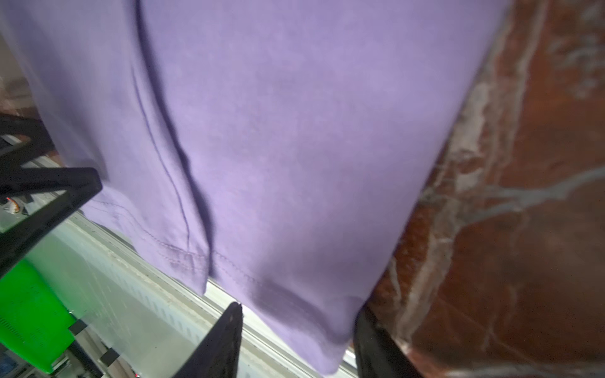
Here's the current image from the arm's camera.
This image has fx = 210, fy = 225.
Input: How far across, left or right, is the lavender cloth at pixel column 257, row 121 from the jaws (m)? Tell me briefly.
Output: Probably 0.011 metres to the left.
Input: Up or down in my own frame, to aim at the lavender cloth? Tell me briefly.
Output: Up.
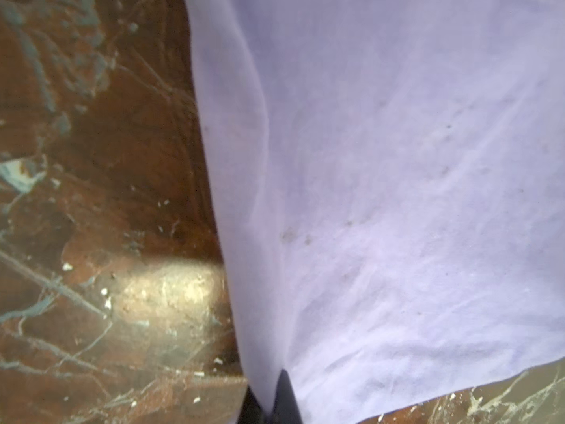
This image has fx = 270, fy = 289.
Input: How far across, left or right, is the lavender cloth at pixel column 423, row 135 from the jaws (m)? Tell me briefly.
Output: Probably 0.059 metres to the right.
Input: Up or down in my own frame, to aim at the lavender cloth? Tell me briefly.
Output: Up.
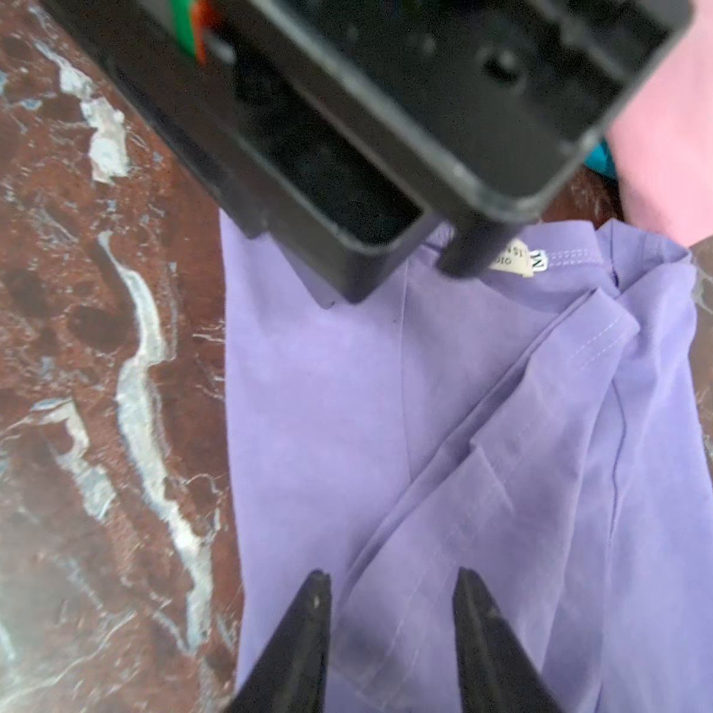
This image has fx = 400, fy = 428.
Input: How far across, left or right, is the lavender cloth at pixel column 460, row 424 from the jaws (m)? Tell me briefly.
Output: Probably 0.029 metres to the right.
